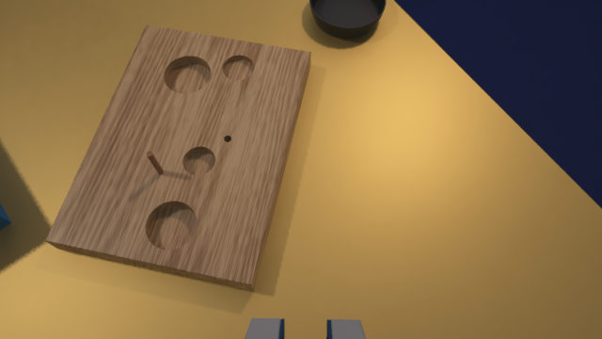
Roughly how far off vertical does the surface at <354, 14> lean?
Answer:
about 90°
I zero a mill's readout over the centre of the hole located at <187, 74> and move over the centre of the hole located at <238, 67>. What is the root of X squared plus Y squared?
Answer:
about 4.1 centimeters
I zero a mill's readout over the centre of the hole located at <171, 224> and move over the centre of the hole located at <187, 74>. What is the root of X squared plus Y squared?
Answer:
about 12.6 centimeters
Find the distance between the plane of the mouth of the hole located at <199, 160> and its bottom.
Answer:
about 0.9 centimeters
